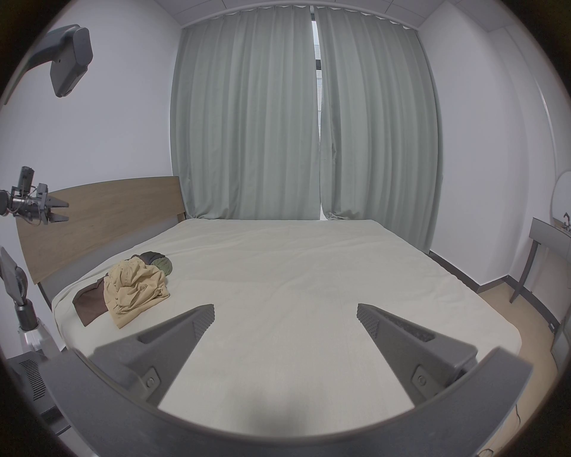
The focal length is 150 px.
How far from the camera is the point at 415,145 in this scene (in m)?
1.090

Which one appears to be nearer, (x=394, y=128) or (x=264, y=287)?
(x=264, y=287)

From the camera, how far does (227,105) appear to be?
115.4 centimetres

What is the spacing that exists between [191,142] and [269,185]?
35.91 inches

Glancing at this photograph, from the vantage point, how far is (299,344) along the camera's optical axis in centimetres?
32.1

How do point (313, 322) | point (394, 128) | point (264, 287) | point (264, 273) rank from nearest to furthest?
point (313, 322), point (264, 287), point (264, 273), point (394, 128)

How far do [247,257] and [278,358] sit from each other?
517mm

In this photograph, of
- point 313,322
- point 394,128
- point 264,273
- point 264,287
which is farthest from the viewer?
point 394,128

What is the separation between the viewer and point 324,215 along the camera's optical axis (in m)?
1.477

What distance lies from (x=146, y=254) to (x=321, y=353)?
0.899 meters

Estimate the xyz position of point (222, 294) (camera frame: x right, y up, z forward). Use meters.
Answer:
(-0.220, -0.229, 0.498)

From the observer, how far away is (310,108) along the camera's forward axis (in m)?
1.141

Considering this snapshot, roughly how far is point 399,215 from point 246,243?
1.473m

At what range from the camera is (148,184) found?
3.313 feet

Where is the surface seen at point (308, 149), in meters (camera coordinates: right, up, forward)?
(0.209, 0.704, 1.266)

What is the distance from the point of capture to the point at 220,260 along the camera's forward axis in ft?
2.381

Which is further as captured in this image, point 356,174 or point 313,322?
point 356,174

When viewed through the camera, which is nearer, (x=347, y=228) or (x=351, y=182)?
(x=347, y=228)

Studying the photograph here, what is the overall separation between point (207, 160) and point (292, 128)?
33.54 inches

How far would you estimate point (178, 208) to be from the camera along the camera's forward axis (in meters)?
1.393

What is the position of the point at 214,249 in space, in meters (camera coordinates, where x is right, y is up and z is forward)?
(-0.409, -0.116, 0.838)

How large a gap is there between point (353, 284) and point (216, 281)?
527 millimetres

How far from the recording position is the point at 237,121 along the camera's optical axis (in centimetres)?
122.8
